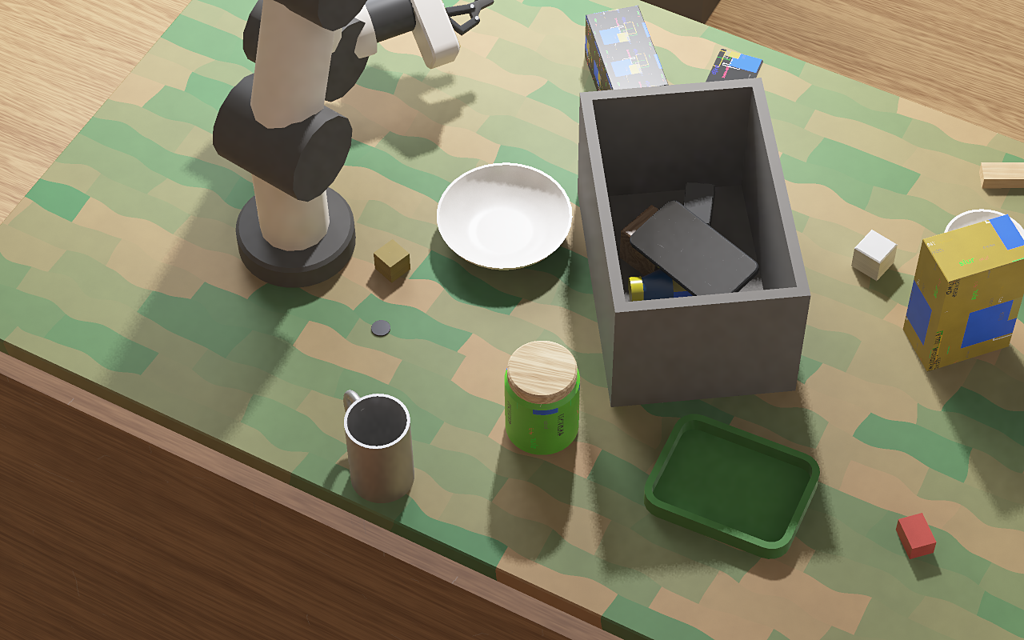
how far is it the block located at [392, 261] to the jar located at [542, 398]
(in meters) approx. 0.30 metres
Quick one: depth of the jar located at [542, 398] in meters? approx. 2.29 metres
Report the depth value at the point at [403, 348]. (in meters) approx. 2.46 metres
how far behind the point at [774, 548], depth-wise, is the point at [1020, 126] in meters? approx. 1.43 metres
In the actual world, the point at [740, 376] is how far from the tray located at [731, 486] in meters? approx. 0.12 metres
How much distance separates the camera from the block located at [392, 261] in meters? approx. 2.50 metres
What's the depth of the tray located at [731, 486] in this frame in meters? approx. 2.35 metres
